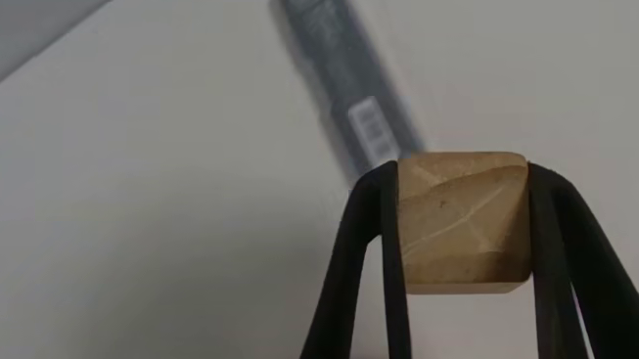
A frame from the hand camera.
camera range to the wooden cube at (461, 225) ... 10.2 centimetres.
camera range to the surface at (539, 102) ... 29.0 centimetres.
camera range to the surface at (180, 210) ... 34.7 centimetres.
